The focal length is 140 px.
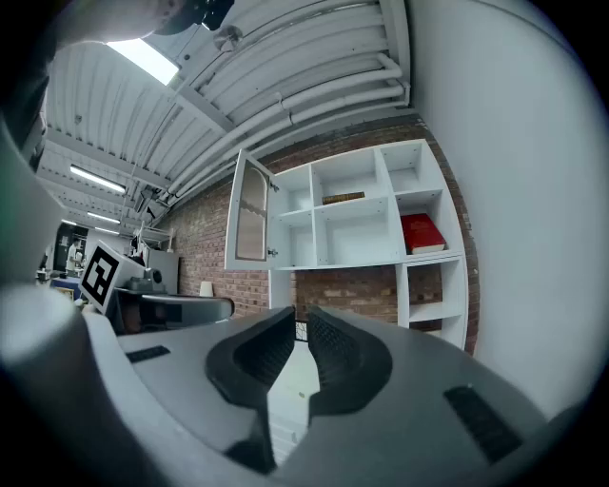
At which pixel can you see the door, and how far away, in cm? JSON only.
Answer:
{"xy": [250, 209], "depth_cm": 72.1}

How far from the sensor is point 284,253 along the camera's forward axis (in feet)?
3.175

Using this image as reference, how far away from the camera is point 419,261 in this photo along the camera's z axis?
518mm

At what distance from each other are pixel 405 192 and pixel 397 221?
0.148m

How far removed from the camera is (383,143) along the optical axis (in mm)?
981

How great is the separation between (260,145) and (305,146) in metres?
0.496

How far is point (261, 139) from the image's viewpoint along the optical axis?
1244 millimetres

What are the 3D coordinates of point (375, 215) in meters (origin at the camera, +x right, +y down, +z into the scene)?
(0.452, -0.154, 0.851)

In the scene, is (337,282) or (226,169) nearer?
(337,282)

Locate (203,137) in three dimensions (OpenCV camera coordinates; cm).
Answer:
(-131.1, -133.2, 140.5)

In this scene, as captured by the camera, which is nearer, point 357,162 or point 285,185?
point 357,162

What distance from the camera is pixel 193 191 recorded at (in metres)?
2.090

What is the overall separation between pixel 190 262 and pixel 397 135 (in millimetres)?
2850

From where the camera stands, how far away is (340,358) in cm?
8.0

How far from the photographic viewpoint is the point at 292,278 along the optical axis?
107.8 cm

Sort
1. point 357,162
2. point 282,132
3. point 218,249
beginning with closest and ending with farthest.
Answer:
point 357,162
point 282,132
point 218,249

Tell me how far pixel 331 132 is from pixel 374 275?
4.347ft

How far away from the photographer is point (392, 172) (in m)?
0.830
